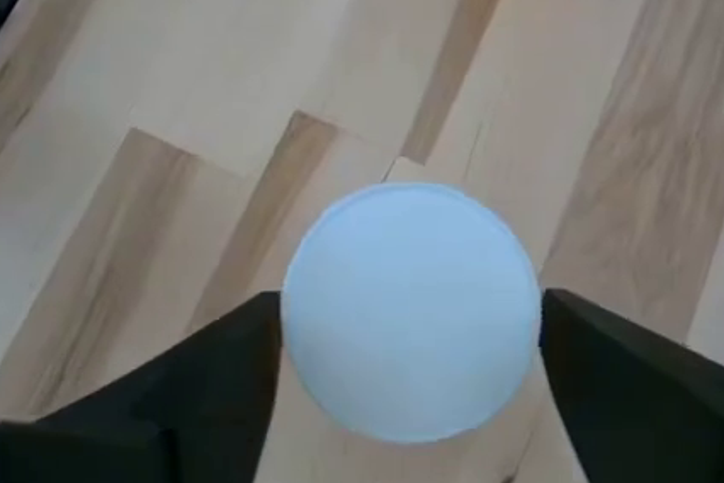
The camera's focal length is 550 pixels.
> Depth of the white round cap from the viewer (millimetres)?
94 mm
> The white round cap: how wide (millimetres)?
44 mm
